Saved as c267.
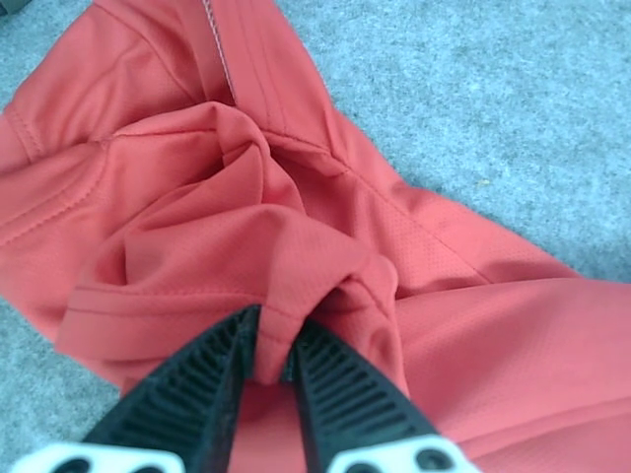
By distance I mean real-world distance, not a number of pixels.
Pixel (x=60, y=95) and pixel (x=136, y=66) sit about three centimetres from each other.
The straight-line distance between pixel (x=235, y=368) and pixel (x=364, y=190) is eight centimetres.
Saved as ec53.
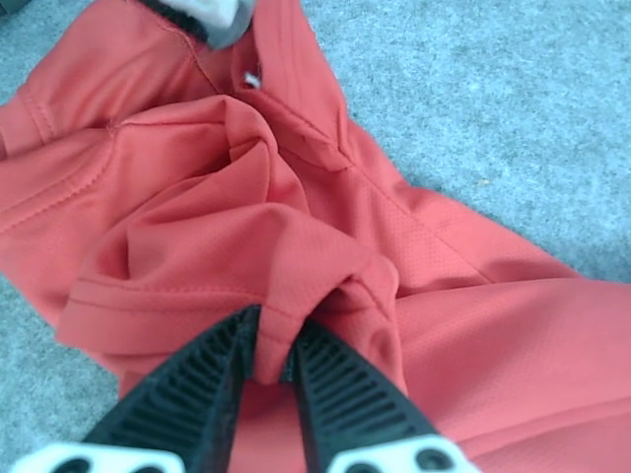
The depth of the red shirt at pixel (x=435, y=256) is fifteen centimetres.
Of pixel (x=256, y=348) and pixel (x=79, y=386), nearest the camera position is pixel (x=256, y=348).
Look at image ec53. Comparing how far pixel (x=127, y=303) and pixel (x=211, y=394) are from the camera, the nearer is pixel (x=211, y=394).
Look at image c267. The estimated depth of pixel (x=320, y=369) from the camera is ten centimetres.
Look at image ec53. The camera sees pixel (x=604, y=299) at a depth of fifteen centimetres.
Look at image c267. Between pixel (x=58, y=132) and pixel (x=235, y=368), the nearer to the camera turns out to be pixel (x=235, y=368).
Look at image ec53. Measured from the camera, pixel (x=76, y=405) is seventeen centimetres away.
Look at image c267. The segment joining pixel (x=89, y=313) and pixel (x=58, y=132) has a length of seven centimetres.
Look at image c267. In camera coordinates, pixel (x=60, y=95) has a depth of sixteen centimetres.
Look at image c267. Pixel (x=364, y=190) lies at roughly fifteen centimetres from the camera.
